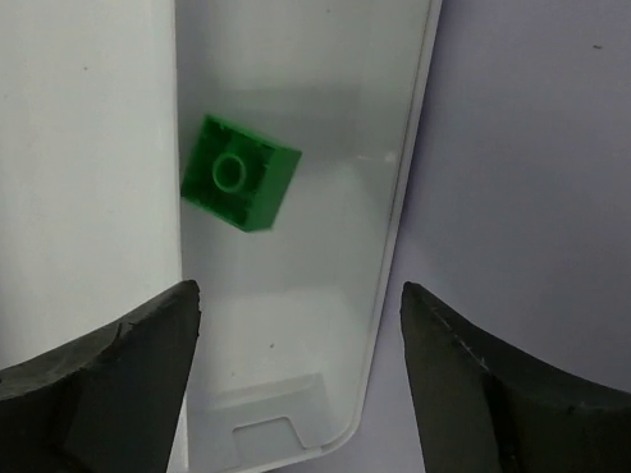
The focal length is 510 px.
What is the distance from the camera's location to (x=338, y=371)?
10.07 inches

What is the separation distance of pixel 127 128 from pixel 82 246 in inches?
1.96

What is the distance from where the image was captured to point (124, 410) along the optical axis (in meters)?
0.10

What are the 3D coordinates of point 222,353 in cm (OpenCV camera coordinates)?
(-4.5, 5.6, 24.3)

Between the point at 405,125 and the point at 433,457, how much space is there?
11.2 cm

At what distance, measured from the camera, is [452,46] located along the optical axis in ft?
0.53

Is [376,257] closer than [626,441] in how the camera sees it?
No

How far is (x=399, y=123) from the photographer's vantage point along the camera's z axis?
0.588 feet

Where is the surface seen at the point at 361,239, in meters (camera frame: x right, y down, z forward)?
(0.019, 0.001, 0.207)

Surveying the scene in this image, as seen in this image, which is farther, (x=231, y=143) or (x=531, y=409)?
(x=231, y=143)

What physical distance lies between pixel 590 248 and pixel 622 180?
0.060ft

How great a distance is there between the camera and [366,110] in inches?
7.37

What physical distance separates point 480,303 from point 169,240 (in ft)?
0.37

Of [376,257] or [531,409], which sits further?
[376,257]

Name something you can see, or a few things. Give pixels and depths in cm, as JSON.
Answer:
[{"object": "white tray", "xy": [410, 118], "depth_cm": 17.8}]

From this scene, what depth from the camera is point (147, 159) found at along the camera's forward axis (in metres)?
0.18

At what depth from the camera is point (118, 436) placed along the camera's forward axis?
92 millimetres

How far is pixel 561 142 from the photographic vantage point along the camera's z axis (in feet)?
0.41
